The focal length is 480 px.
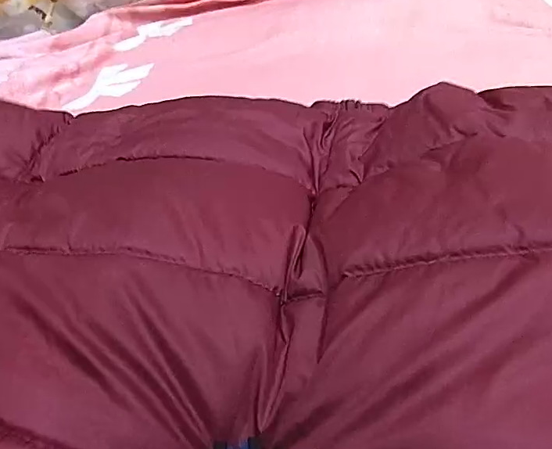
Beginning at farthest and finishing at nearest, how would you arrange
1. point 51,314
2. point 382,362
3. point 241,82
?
point 241,82 → point 51,314 → point 382,362

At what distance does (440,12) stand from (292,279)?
0.466 m

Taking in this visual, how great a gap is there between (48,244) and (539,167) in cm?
16.2

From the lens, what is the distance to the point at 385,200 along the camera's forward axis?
149 millimetres

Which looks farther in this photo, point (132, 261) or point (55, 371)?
point (132, 261)

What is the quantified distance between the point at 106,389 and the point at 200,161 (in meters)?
0.096

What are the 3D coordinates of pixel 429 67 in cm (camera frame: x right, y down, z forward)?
(12.7, -13.6, 38.0)

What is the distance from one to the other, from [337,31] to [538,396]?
46.9cm

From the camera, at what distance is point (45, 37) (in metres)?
0.693

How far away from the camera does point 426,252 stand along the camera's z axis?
0.126 meters

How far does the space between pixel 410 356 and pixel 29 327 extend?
0.107 m

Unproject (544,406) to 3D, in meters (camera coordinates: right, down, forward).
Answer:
(0.057, 0.035, 0.086)

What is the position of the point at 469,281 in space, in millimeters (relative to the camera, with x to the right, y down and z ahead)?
(48, 12, 114)

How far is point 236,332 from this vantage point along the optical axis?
0.124 meters

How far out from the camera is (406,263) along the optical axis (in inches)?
4.95

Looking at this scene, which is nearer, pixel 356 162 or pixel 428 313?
pixel 428 313

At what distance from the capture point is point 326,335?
0.121 metres

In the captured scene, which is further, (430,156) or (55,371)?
(430,156)

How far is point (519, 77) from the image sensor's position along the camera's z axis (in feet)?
1.116

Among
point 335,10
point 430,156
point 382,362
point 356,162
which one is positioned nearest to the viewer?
point 382,362

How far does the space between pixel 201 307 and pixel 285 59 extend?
37.8 cm

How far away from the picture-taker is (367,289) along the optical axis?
0.410 feet

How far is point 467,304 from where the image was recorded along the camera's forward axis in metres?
0.108
